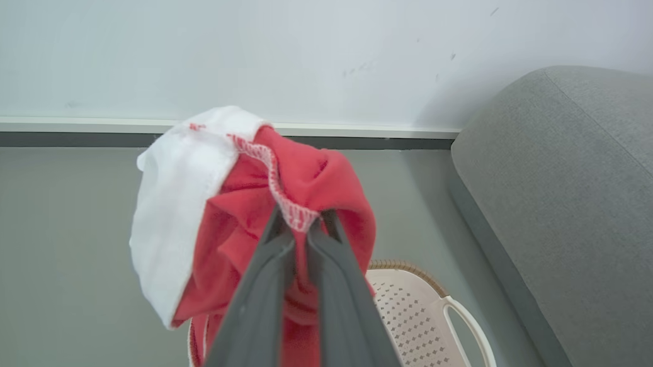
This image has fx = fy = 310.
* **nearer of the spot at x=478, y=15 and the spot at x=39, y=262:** The spot at x=39, y=262.
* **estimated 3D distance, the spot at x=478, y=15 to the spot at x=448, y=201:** 365 mm.
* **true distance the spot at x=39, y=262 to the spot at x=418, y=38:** 703 mm.
